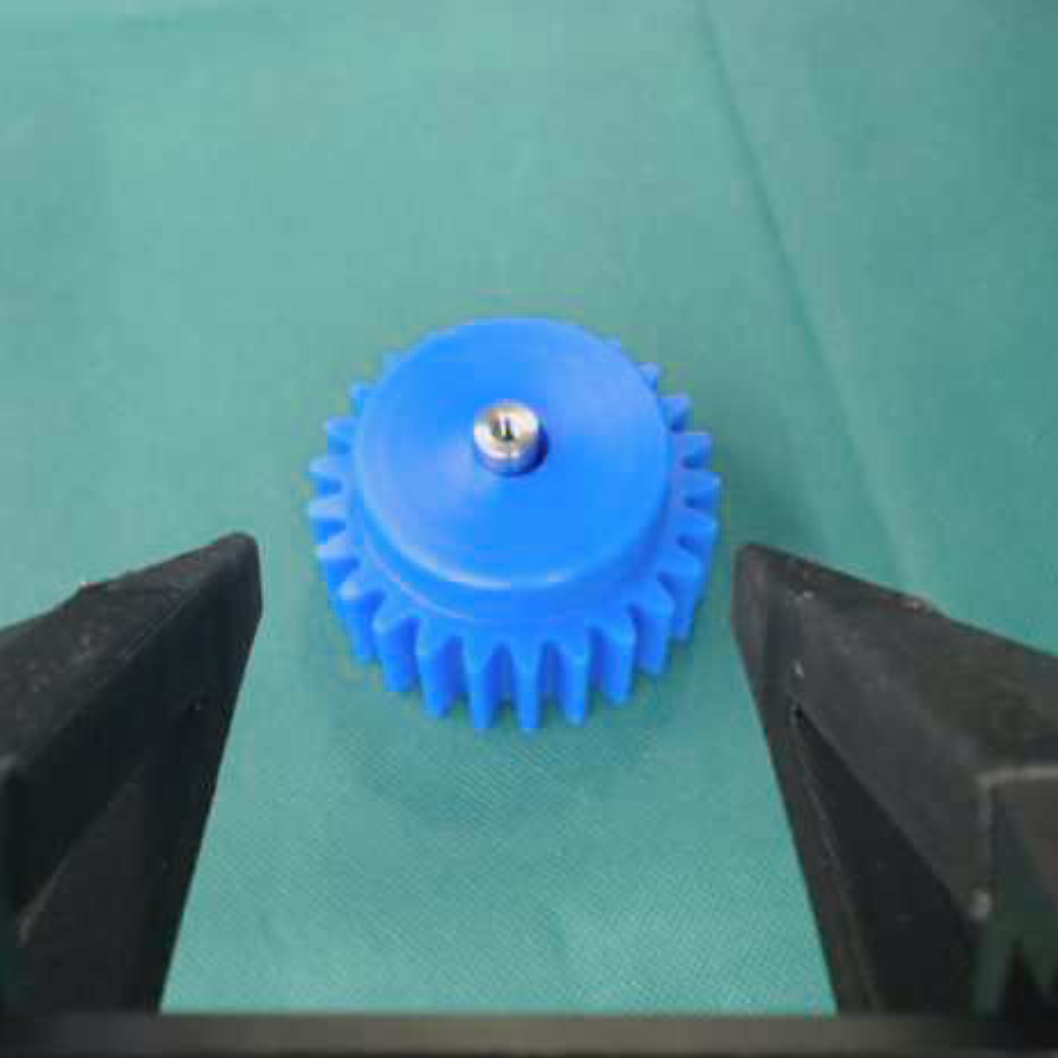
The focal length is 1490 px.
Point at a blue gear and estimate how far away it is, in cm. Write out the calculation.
Position in the image: (493, 589)
Edge pixels: (309, 506), (715, 538)
Apparent size = sqrt((715 - 309)^2 + (538 - 506)^2) = 407 px
True size: about 7.8 cm
Distance from the camera = focal length * true size / apparent size = 1490 * 7.8 / 407 = 28.6 cm
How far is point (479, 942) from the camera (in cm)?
27.4
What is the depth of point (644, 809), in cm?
28.5
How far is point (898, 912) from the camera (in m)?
0.120
